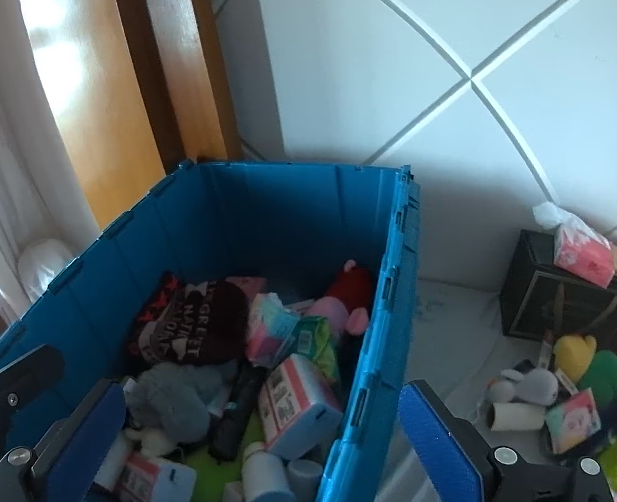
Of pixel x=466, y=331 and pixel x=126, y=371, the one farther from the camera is pixel x=466, y=331.
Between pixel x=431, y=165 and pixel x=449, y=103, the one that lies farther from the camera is pixel x=431, y=165.
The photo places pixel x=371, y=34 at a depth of 19 in.
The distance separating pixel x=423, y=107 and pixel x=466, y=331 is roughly 17 in.
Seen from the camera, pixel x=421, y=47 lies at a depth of 19 in.
